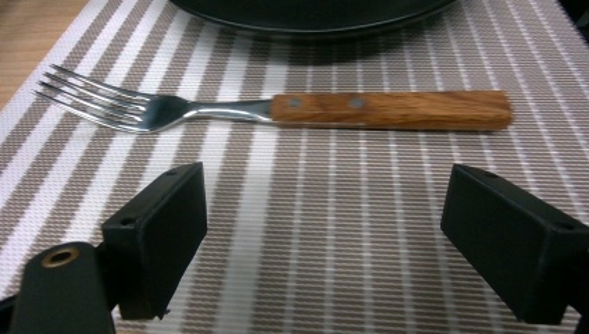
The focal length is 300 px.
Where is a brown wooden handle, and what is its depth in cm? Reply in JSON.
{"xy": [473, 109], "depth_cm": 12.4}
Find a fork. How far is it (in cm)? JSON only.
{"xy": [124, 109], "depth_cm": 15.1}
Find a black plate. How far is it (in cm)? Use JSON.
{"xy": [313, 18], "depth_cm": 16.5}
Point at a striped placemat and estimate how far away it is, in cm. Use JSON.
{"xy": [328, 258], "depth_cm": 10.6}
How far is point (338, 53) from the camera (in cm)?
16.4
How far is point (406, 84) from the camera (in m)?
0.15
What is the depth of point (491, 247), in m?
0.07
